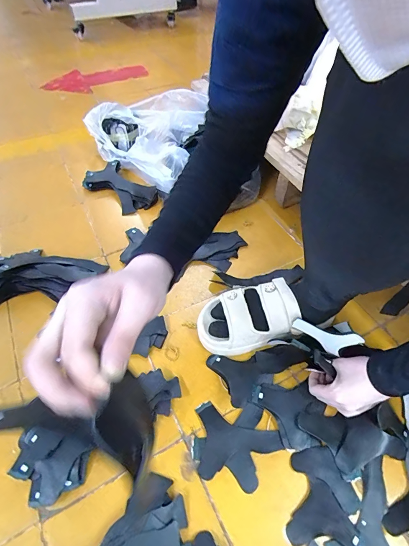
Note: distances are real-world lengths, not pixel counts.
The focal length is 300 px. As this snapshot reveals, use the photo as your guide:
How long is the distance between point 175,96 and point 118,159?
0.240m

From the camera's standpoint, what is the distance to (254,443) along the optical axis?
0.431 metres

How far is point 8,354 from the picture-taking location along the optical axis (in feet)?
1.707

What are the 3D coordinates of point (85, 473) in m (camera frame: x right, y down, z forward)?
(-0.160, 0.269, 0.401)

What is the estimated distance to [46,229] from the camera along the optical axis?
69.2 cm

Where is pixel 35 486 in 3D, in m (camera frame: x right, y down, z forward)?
(-0.220, 0.278, 0.390)

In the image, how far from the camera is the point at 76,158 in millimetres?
872

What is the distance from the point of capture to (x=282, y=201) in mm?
732

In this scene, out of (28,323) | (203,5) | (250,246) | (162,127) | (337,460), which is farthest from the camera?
(203,5)

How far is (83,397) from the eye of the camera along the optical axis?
0.181m

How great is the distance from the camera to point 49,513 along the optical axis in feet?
1.245

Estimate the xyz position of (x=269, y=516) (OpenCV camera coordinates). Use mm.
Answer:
(83, 311, 383)

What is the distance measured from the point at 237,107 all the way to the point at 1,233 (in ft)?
1.999

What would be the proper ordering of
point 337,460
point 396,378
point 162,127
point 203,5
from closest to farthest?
point 396,378 → point 337,460 → point 162,127 → point 203,5

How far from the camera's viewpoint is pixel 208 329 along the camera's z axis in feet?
1.629

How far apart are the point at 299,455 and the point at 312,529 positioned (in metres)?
0.079

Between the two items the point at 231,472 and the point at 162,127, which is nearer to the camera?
the point at 231,472

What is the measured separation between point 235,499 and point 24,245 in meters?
0.620

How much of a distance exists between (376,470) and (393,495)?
30 millimetres

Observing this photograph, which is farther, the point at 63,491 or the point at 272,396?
the point at 272,396

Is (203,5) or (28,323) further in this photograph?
(203,5)

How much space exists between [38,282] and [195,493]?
0.450 m

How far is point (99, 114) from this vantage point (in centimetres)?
79.6
